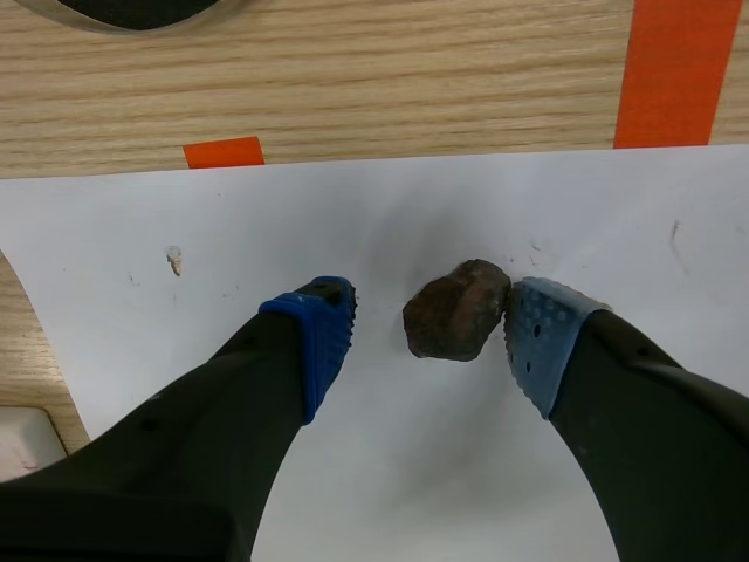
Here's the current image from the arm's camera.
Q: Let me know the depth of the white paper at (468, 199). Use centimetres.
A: Roughly 11.7 centimetres from the viewpoint.
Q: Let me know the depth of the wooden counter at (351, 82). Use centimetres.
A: Roughly 10.7 centimetres from the viewpoint.
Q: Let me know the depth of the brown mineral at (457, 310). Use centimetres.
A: Roughly 11.8 centimetres from the viewpoint.
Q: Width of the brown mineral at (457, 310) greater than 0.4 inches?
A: yep
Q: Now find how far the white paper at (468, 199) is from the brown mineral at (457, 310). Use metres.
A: Best guess: 0.028 metres.
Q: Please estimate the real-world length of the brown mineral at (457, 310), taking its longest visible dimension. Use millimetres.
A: Approximately 33 millimetres.
